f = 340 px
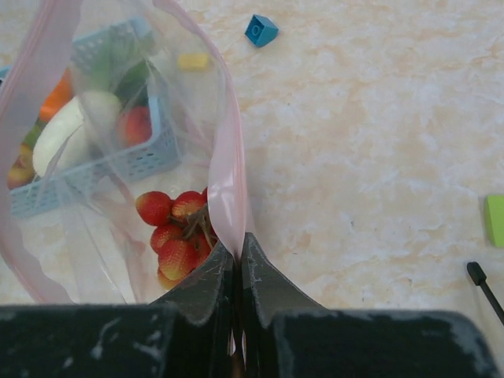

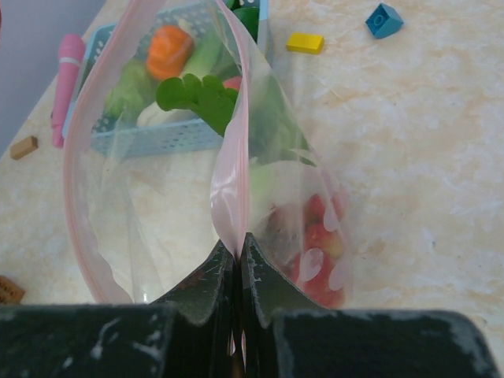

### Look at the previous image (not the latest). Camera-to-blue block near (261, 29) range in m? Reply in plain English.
Along the camera's viewing axis, the blue block near (261, 29) is 0.486 m out.

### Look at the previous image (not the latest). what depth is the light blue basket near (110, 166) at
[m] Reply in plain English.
In camera coordinates, the light blue basket near (110, 166) has a depth of 0.420 m.

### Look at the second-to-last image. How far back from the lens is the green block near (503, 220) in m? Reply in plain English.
The distance from the camera to the green block near (503, 220) comes out to 0.339 m.

